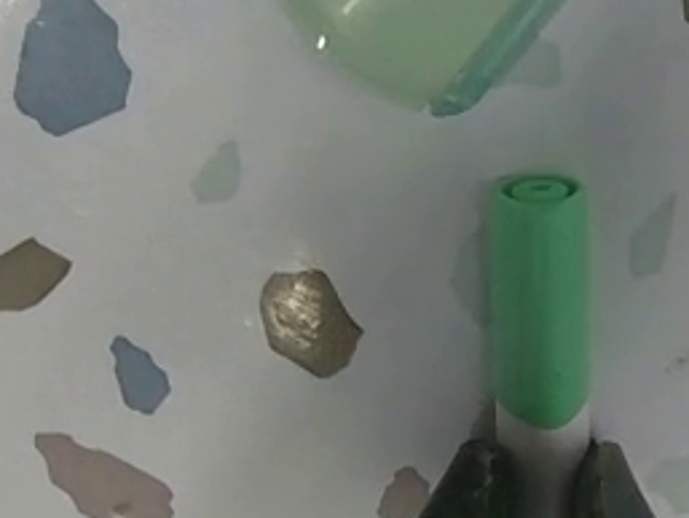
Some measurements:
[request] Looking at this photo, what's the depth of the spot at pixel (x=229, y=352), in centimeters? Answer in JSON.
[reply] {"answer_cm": 14.5}
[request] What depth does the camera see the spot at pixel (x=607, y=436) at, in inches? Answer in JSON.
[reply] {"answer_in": 5.7}
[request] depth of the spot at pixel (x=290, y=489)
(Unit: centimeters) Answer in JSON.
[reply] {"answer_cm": 15.4}
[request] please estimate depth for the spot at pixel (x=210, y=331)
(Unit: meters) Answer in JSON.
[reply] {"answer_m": 0.144}
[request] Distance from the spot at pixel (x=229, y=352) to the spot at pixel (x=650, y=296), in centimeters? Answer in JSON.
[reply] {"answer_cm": 5.6}
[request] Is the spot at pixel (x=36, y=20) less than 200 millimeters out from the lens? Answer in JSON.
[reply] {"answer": true}
